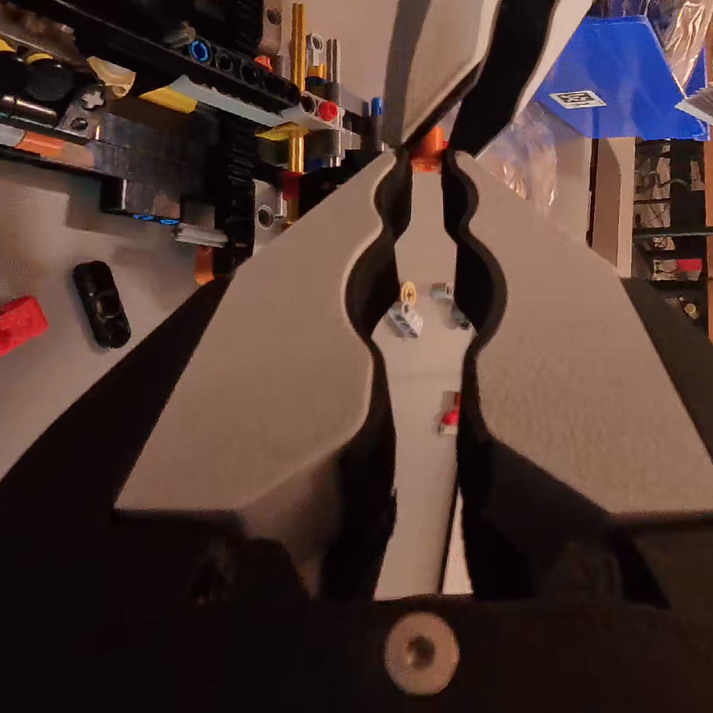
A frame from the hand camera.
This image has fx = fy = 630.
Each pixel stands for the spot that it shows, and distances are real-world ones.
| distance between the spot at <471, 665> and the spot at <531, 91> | 136 mm |
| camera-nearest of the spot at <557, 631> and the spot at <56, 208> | the spot at <557, 631> |
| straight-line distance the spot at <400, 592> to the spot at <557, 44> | 236 mm |
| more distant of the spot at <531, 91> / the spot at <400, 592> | the spot at <400, 592> |
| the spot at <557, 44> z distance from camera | 147 mm |
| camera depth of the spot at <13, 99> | 118 mm |
